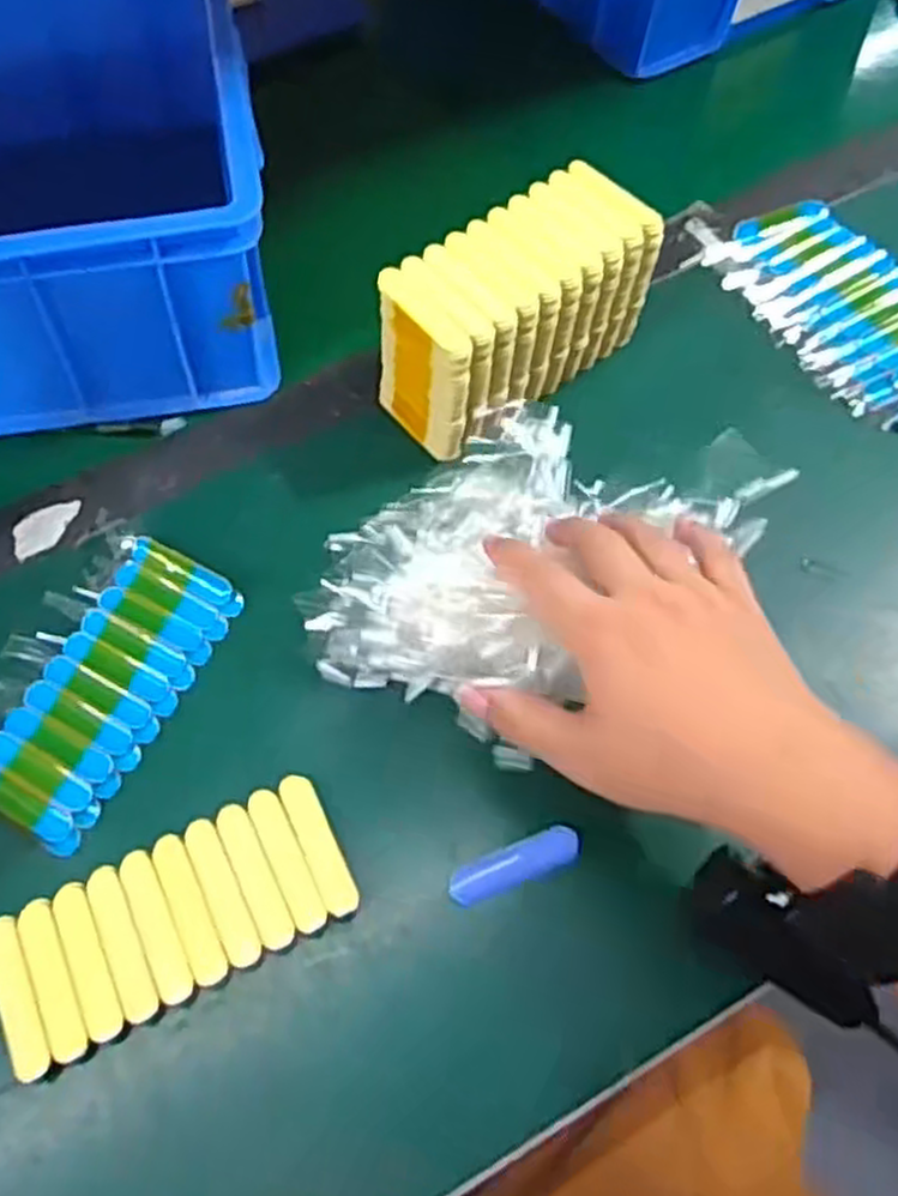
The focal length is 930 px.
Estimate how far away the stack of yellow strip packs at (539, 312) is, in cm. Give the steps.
Edges: (378, 397), (659, 213)
Actual size ≈ 19.1 cm
Size in the image = √((659 − 378)² + (397 − 213)²) = 336 px
Distance = focal length × actual size ÷ size in the image = 930 × 19.1 ÷ 336 = 52.9 cm
